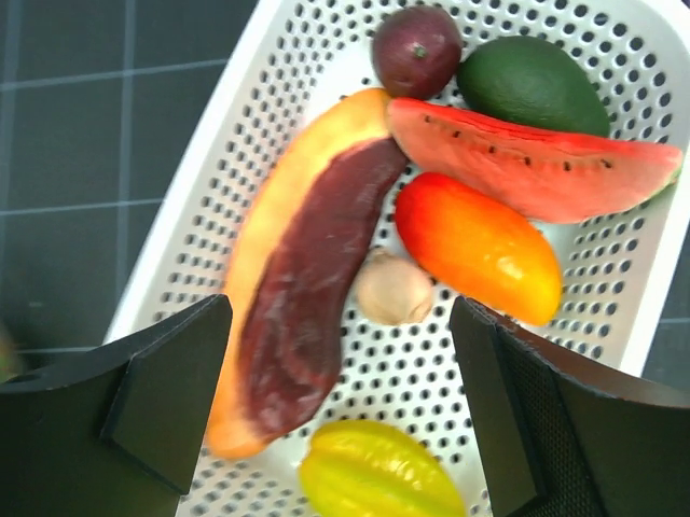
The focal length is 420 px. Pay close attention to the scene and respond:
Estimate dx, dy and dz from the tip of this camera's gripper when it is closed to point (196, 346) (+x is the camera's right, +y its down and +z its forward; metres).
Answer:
(-0.038, 0.006, -0.034)

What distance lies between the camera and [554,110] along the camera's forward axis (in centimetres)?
23.8

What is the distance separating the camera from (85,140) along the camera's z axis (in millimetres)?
328

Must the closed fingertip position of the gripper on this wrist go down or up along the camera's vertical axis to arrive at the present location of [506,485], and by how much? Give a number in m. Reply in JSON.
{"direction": "down", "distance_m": 0.038}

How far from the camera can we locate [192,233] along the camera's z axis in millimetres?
234

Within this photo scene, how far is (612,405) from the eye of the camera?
6.3 cm

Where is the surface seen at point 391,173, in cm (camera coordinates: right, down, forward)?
(2.9, -5.4, 27.4)

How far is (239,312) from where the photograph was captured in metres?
0.26

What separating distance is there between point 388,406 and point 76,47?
372 mm

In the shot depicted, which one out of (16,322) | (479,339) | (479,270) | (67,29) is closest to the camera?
(479,339)

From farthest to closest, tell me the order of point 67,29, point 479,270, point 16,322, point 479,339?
point 67,29 → point 16,322 → point 479,270 → point 479,339

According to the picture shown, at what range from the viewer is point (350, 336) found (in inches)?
11.03

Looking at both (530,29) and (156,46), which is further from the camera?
(156,46)

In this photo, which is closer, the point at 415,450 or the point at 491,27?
the point at 415,450

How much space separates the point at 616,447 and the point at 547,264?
7.18 inches

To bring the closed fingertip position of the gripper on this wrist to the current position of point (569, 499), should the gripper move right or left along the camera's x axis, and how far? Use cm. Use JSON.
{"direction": "right", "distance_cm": 4.4}

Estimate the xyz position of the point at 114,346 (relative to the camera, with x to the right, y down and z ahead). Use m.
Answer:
(-0.051, 0.020, 0.093)

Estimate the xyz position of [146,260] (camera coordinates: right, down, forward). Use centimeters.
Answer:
(-10.4, 0.1, 21.8)

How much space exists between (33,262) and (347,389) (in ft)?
0.84

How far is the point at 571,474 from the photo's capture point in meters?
0.07

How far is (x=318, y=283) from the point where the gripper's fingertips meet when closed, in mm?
117

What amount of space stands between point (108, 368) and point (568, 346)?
0.23m

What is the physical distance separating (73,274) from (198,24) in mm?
217

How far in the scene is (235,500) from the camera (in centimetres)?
23.9

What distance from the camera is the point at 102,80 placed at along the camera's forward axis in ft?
1.10

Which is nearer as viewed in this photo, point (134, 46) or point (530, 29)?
point (530, 29)

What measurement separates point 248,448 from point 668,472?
0.23m
